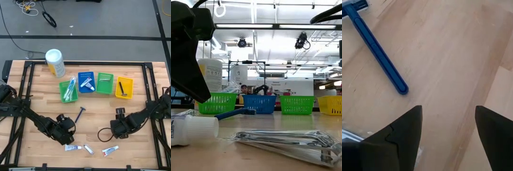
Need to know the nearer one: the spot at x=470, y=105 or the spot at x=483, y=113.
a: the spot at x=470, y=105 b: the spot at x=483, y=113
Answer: b
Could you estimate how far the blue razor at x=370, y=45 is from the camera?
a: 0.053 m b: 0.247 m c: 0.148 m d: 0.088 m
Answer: c
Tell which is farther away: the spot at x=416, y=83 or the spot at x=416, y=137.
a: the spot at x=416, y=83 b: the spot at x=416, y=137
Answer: a
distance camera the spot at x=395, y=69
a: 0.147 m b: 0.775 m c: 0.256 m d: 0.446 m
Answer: a
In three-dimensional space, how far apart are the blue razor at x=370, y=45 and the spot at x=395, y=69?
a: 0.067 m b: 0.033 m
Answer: b
